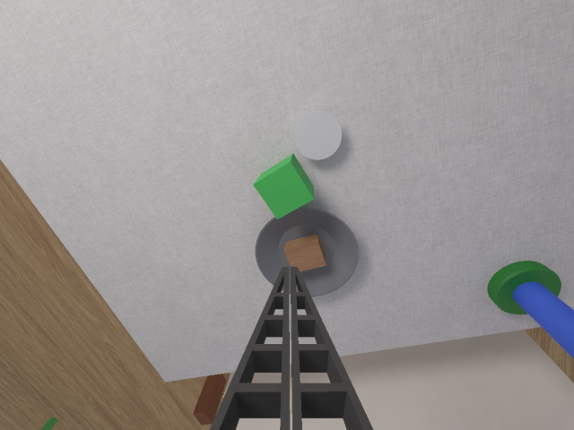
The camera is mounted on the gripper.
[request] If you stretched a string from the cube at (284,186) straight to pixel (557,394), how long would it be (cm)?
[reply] 75
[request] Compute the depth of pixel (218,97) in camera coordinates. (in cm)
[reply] 34
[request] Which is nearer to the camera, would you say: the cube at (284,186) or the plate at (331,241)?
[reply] cube
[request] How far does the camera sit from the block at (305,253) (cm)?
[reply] 38
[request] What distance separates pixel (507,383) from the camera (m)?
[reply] 0.59
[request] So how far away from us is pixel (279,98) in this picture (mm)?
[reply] 330
